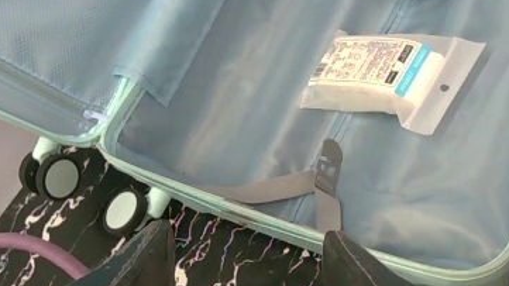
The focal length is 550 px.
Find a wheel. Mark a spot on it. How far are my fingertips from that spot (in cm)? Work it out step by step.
Where the fingertips would meet: at (241, 243), depth ≈ 14.9 cm
Wheel: at (124, 210), depth ≈ 60.5 cm
Ahead = object depth - fingertip depth = 60.5 - 14.9 = 45.6 cm
Right of the fingertips ≈ -13.3 cm
Down from the fingertips ≈ 2.4 cm
Total distance = √(ahead² + right² + down²) = √(45.6² + (-13.3)² + 2.4²) = 47.6 cm
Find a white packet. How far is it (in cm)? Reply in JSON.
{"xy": [406, 76], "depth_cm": 51.5}
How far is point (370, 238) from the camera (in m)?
0.501
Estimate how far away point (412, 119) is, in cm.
50.6
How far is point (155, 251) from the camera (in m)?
0.129
